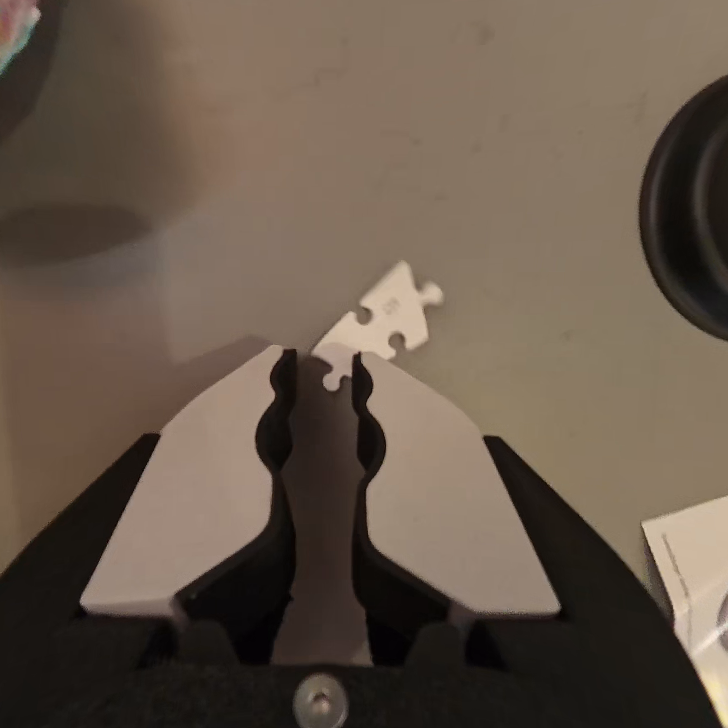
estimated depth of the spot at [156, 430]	0.139 meters
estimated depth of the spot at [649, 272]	0.163 meters
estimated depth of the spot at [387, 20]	0.150 meters
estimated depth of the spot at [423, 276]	0.152 meters
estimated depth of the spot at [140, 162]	0.139 meters
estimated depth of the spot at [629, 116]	0.161 meters
